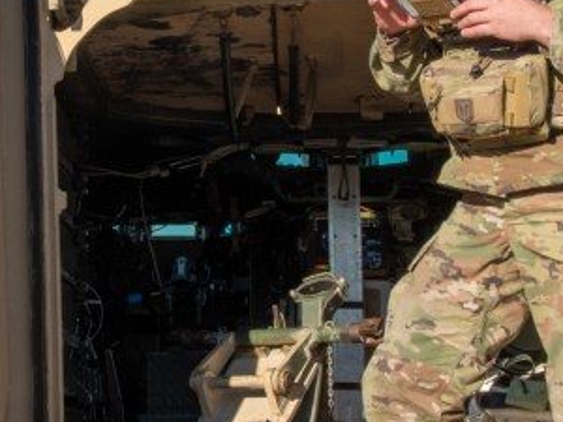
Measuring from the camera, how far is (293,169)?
7.85 metres

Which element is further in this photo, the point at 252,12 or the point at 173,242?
the point at 173,242

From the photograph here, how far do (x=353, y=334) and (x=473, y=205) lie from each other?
2.25m

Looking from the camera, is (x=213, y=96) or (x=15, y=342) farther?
(x=213, y=96)

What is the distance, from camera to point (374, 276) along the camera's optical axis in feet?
25.9

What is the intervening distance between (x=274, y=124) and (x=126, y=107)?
2.38ft

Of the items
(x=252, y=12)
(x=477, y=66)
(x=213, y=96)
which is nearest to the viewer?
(x=477, y=66)

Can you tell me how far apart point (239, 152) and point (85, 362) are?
169 centimetres

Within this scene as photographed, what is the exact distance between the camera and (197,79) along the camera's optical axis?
6.73 meters

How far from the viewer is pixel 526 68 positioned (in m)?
3.78

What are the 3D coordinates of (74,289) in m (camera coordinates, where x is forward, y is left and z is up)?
(6.15, 0.80, -0.31)

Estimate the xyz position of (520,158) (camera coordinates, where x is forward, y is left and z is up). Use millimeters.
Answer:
(3889, -569, 128)

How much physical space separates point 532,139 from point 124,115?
3520 mm

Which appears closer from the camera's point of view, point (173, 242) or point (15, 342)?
point (15, 342)

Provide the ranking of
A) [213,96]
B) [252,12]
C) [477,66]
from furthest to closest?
1. [213,96]
2. [252,12]
3. [477,66]

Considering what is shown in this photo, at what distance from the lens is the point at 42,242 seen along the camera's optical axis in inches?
176

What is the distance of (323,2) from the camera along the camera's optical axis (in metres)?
5.58

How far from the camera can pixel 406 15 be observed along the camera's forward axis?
12.6 ft

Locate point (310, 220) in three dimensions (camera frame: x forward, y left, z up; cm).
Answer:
(784, -14, -4)

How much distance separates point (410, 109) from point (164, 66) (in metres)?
1.34

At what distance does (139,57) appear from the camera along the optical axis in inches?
247

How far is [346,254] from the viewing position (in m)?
7.44

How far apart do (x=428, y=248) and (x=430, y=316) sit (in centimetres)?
18
